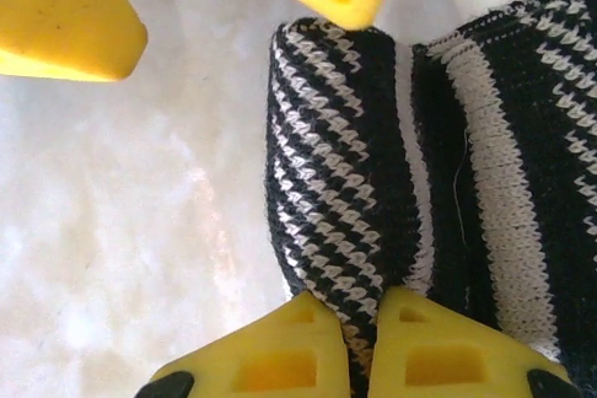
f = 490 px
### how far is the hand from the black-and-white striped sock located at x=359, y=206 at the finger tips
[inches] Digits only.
1.1

